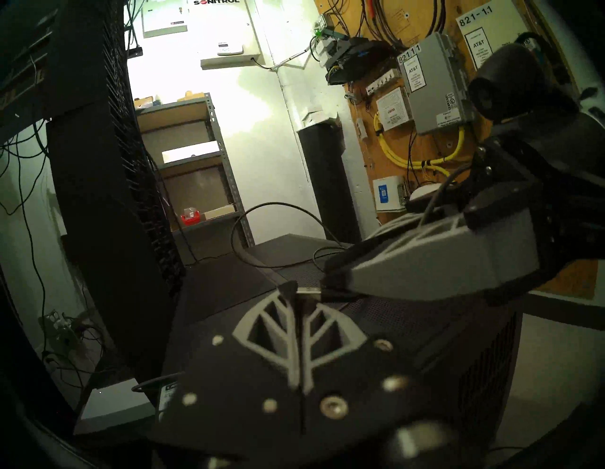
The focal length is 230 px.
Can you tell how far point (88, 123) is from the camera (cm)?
Depth: 33.5 centimetres.
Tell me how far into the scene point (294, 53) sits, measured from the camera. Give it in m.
It's about 1.740 metres away.
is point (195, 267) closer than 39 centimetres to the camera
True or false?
false
